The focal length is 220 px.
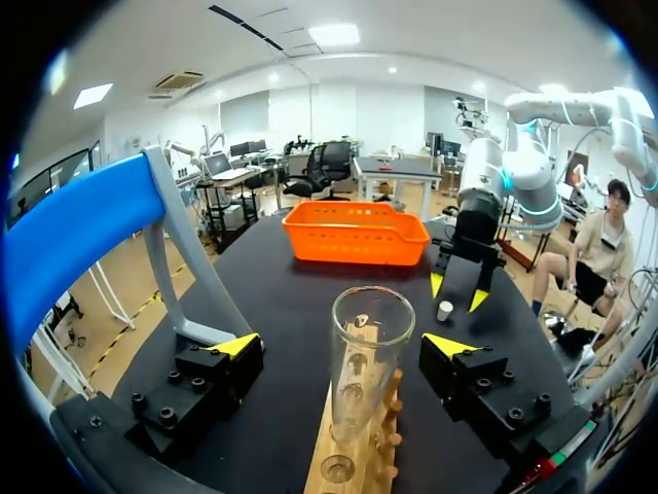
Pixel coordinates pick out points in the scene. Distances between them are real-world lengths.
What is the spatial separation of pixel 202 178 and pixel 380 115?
3.991 meters

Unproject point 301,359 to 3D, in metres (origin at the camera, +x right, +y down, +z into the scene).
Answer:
(-0.048, 0.132, 0.257)

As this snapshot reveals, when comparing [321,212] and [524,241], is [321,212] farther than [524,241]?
No

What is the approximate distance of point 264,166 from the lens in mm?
2185

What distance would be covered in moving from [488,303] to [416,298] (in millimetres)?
146

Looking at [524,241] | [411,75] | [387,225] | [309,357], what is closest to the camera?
[309,357]

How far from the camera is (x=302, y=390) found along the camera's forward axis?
0.218 metres

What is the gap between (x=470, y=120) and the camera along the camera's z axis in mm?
1565

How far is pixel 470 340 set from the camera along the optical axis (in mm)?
265

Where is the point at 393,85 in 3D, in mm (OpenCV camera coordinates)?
(1238, -3927, 3760)

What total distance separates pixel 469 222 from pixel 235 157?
6089 millimetres

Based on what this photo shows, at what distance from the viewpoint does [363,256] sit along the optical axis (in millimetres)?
436

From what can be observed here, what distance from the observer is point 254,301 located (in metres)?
0.353

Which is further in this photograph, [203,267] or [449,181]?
[449,181]

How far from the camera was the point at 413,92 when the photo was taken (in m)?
3.762

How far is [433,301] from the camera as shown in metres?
0.346

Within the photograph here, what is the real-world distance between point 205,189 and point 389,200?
79.81 inches
